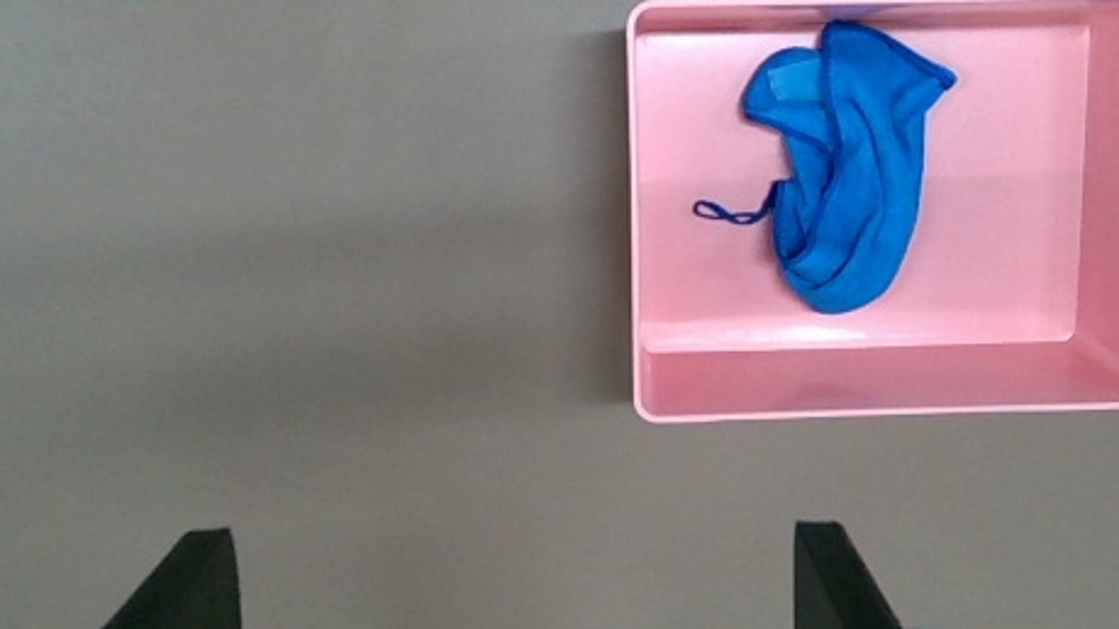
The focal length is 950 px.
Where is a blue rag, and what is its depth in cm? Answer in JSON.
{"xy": [852, 98], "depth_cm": 60.7}
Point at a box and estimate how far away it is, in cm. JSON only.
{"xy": [1037, 298], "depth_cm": 64.5}
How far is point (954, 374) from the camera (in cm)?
61.0
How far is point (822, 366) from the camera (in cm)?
62.6
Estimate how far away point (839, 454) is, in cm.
65.9
